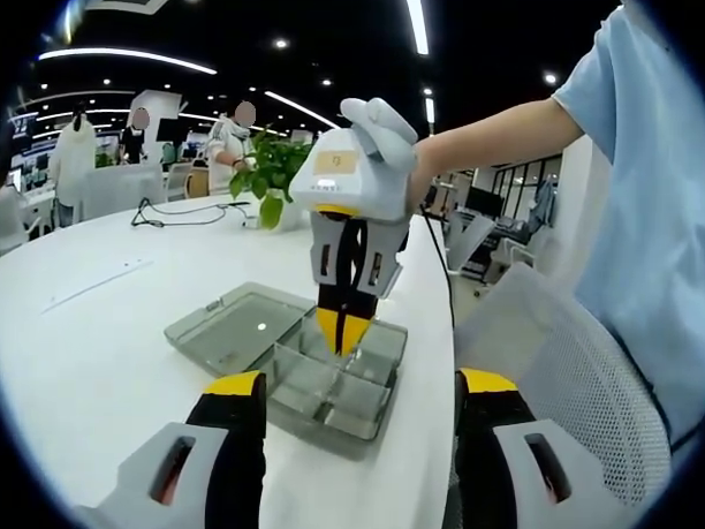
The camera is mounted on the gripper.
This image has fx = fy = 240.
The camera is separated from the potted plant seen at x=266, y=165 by 0.635 m.
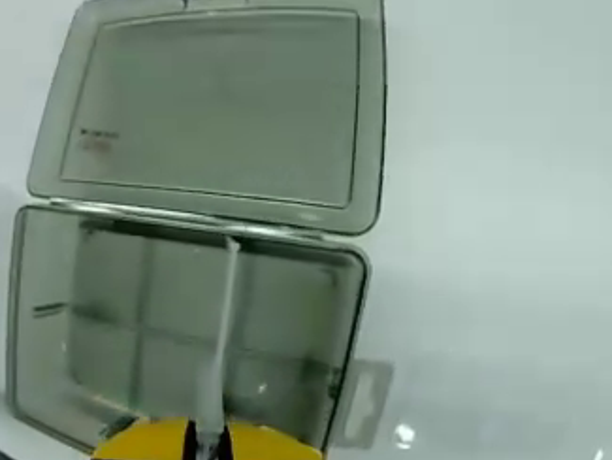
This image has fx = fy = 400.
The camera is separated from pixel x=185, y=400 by 0.189 m.
